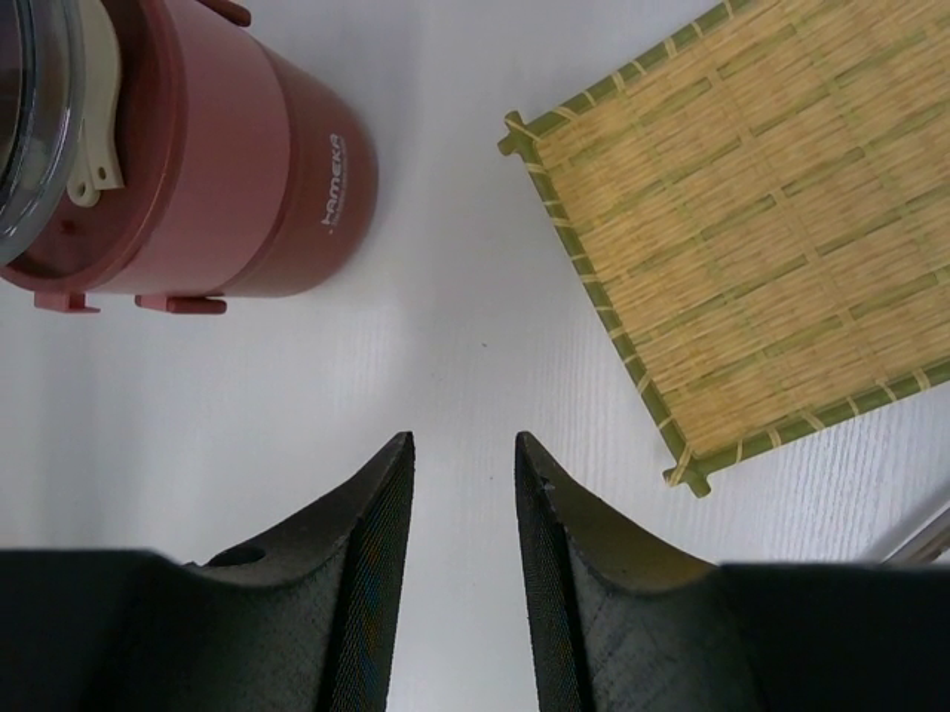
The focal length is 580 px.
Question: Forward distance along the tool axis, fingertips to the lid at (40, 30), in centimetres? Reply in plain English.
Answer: The forward offset of the lid at (40, 30) from the gripper's fingertips along the tool axis is 11.8 centimetres.

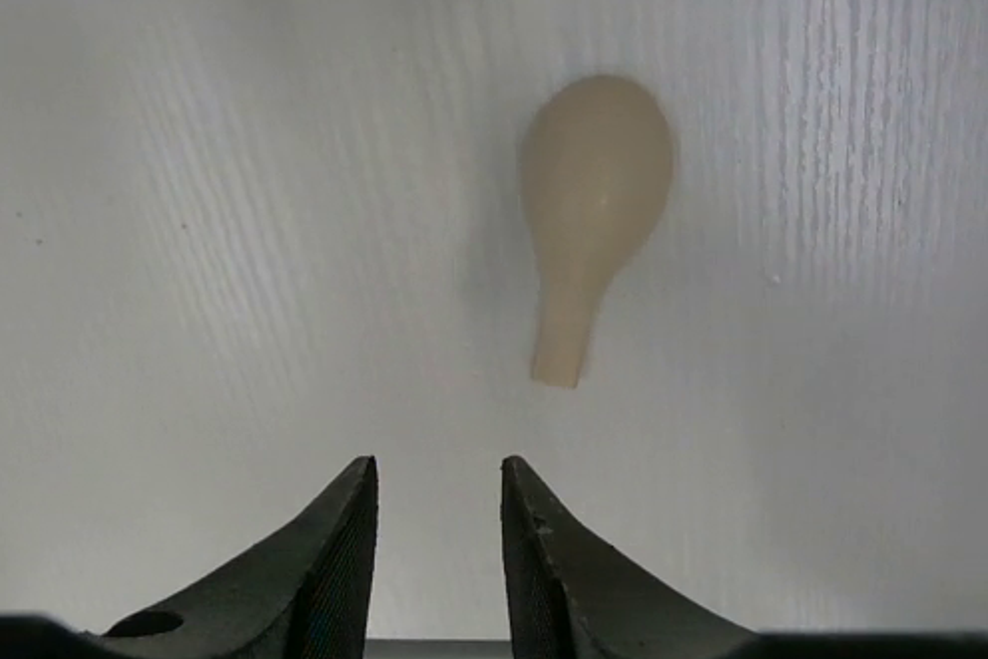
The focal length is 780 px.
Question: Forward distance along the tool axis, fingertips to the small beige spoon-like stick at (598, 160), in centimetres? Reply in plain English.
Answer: The forward offset of the small beige spoon-like stick at (598, 160) from the gripper's fingertips along the tool axis is 7.0 centimetres.

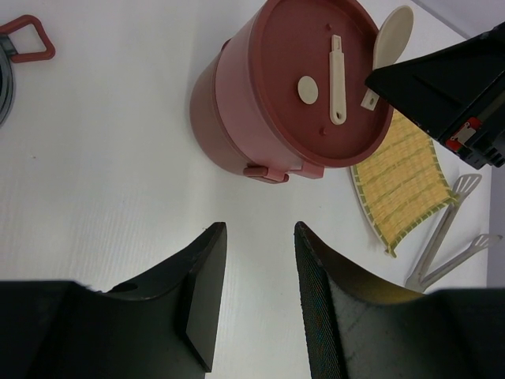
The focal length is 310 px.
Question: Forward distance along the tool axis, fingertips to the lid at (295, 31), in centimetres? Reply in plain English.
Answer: The forward offset of the lid at (295, 31) from the gripper's fingertips along the tool axis is 16.0 centimetres.

